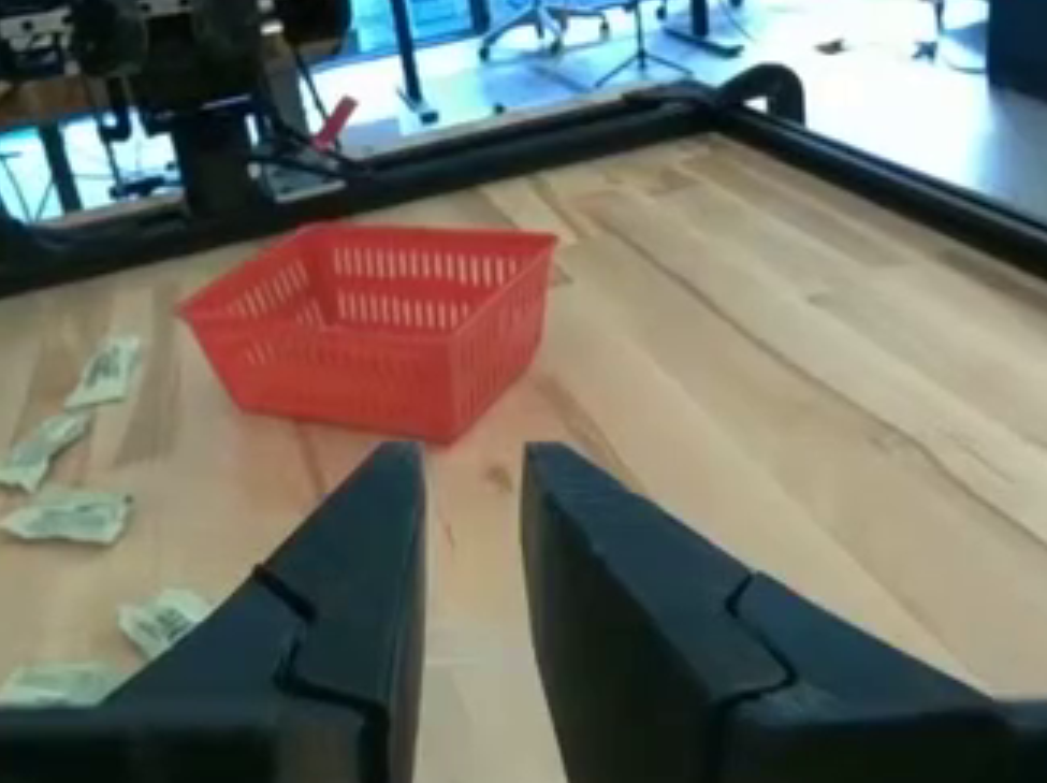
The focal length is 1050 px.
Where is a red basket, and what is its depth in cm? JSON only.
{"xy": [359, 339], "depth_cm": 43.3}
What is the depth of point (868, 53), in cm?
418.5
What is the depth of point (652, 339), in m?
0.500
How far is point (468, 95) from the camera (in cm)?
431.5
